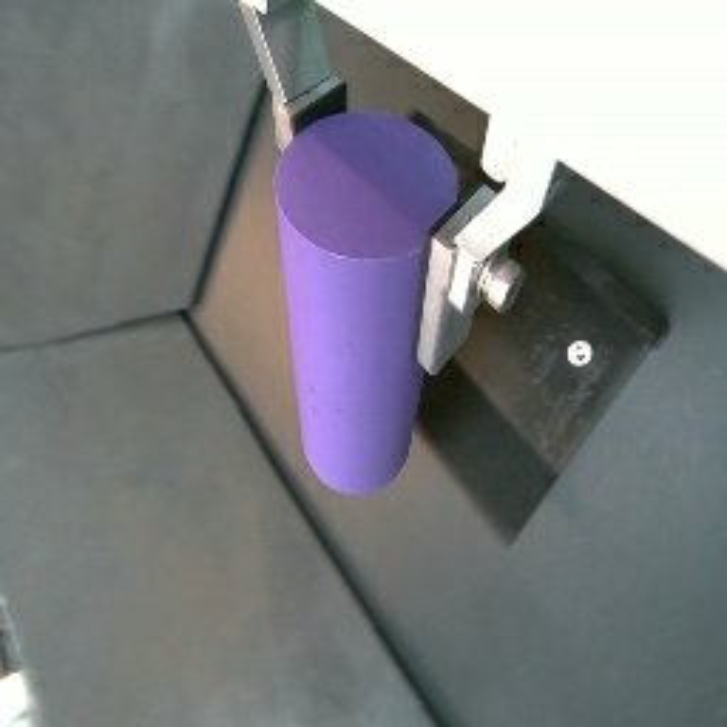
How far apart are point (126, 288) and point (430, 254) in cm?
36.4

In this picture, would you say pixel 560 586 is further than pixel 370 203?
Yes

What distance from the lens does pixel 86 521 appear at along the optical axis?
0.348 m

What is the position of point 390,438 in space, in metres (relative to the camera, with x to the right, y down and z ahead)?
(0.013, 0.021, 0.164)

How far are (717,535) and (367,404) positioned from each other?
178mm

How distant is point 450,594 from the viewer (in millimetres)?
281

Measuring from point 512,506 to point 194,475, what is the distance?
0.808ft

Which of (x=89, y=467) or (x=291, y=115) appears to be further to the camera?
(x=89, y=467)

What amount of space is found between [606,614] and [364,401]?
179 millimetres

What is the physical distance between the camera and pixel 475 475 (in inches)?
9.15

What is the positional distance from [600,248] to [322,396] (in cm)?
16.2

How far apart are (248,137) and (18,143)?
181 millimetres

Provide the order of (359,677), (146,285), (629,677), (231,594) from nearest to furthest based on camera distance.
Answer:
(629,677)
(359,677)
(231,594)
(146,285)

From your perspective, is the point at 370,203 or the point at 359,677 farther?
the point at 359,677

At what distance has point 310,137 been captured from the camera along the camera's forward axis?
0.130 meters

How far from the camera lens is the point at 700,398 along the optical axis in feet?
0.662

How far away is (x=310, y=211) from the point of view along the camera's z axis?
115 mm

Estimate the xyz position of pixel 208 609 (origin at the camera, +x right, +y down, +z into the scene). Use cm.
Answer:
(-10.5, 13.3, 31.7)

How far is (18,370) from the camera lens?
0.408 m

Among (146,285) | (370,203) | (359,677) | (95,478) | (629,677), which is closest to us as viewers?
(370,203)

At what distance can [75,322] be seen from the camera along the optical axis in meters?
0.410

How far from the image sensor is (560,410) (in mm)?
230

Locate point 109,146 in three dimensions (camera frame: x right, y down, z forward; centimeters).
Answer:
(-19.5, -12.9, 34.8)
